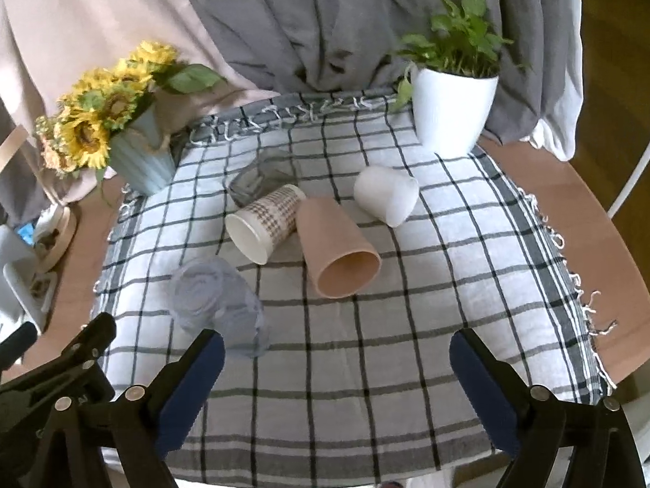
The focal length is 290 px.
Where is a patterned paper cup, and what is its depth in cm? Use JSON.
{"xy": [262, 226], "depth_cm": 32.6}
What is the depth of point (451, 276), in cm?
33.4
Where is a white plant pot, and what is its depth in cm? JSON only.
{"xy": [452, 105], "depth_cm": 37.0}
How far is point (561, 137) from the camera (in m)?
0.429
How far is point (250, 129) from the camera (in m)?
0.550
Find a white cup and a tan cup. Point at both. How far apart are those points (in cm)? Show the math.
White cup: pixel (386, 191), depth ≈ 34.2 cm
Tan cup: pixel (325, 254), depth ≈ 29.1 cm
Gap in the image plane ≈ 10.1 cm
Depth gap = 34.2 − 29.1 = 5.1 cm
Total distance = √(gap in the image plane² + depth gap²) = √(10.1² + 5.1²) = 11.3 cm
